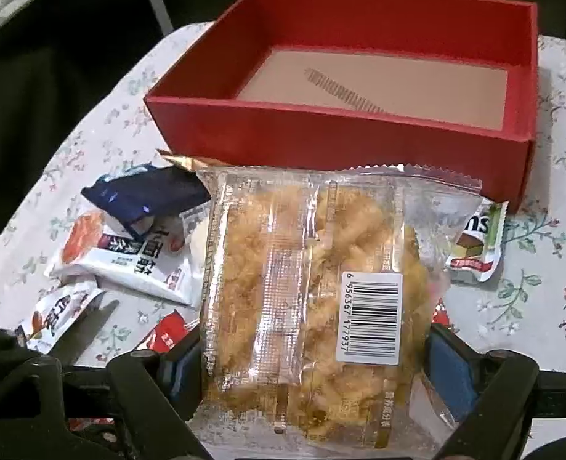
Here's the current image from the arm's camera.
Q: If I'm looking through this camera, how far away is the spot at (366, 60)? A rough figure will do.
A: 41 centimetres.
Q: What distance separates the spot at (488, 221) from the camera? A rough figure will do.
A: 26 centimetres.
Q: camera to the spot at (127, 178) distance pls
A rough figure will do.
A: 33 centimetres.
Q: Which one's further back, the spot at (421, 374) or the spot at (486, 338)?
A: The spot at (486, 338).
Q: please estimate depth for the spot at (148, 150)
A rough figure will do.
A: 41 centimetres.
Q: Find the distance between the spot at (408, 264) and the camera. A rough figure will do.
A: 12 centimetres.
